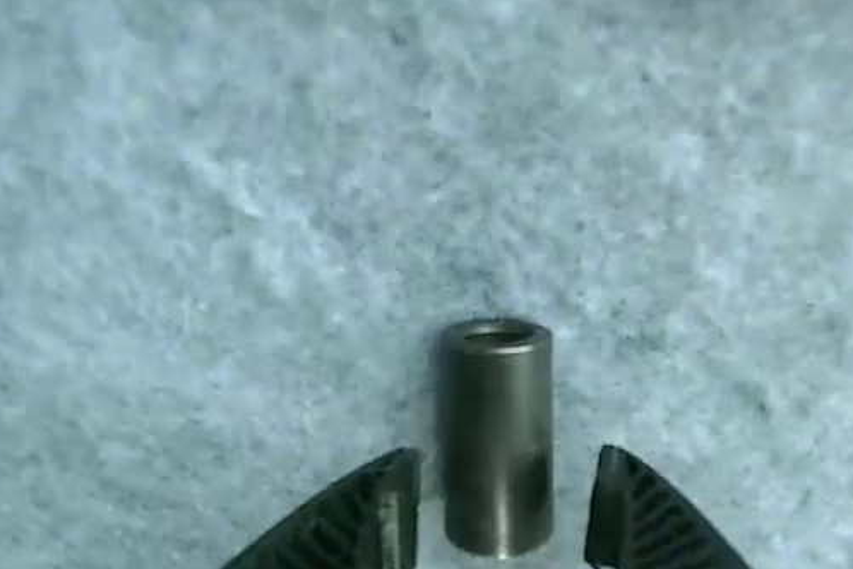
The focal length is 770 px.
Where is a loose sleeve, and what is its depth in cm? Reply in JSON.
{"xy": [497, 439], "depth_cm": 10.8}
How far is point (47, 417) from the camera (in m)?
0.130
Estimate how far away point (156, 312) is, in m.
0.125
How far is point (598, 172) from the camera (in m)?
0.120
